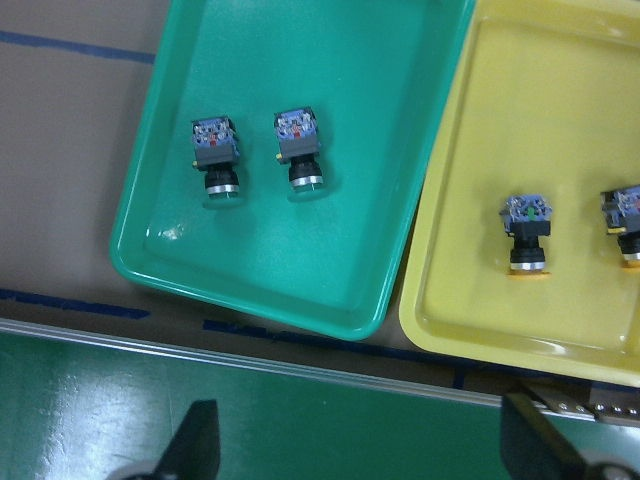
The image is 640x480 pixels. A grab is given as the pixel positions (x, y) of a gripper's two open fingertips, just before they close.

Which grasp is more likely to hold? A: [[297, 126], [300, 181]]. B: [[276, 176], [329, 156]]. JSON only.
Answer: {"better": "B", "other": "too_narrow"}

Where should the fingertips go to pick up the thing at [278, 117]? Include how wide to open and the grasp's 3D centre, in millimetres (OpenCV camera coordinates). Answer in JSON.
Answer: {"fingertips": [[267, 156], [331, 150]], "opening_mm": 58, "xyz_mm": [-21, -78, 417]}

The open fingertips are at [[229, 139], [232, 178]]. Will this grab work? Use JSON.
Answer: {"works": false, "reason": "too_narrow"}

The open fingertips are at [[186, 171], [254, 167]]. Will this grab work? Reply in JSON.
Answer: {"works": true}

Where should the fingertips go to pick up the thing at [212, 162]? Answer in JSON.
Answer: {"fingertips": [[186, 159], [252, 158]]}

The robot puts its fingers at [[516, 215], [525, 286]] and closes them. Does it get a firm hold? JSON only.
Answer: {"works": false, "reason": "finger_hits_object"}

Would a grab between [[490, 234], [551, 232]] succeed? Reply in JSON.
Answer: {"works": true}

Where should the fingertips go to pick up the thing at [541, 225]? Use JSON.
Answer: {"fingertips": [[480, 221], [558, 229]]}

